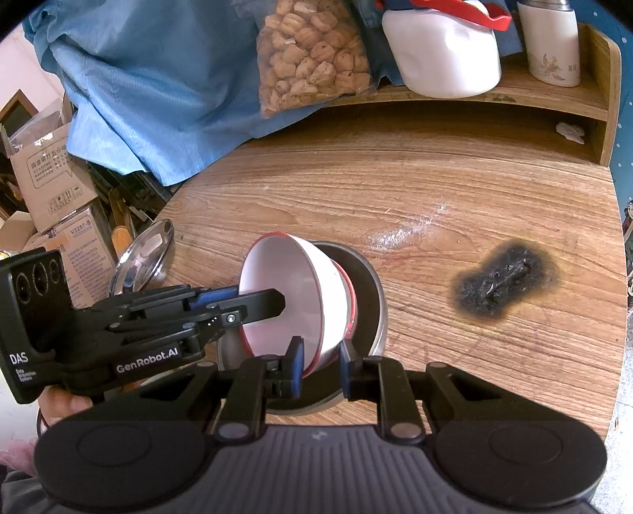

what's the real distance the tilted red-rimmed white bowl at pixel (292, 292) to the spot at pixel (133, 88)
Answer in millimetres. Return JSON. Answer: {"answer_mm": 527}
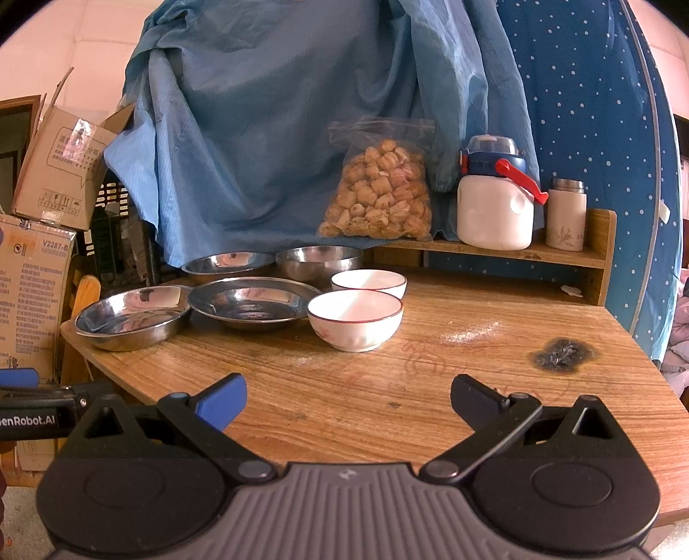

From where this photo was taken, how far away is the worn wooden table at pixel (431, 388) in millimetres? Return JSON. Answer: {"answer_mm": 226}
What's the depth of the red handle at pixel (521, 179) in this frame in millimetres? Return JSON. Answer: {"answer_mm": 347}
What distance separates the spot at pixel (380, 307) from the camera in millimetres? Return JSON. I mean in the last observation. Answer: {"answer_mm": 313}
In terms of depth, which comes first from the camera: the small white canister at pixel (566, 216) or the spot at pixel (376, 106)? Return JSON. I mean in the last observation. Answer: {"answer": "small white canister at pixel (566, 216)"}
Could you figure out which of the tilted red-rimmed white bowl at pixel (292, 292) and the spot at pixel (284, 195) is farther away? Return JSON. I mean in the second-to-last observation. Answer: {"answer": "spot at pixel (284, 195)"}
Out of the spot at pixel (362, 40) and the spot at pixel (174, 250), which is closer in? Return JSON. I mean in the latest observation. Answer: {"answer": "spot at pixel (362, 40)"}
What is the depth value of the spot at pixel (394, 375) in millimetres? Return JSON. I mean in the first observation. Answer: {"answer_mm": 84}
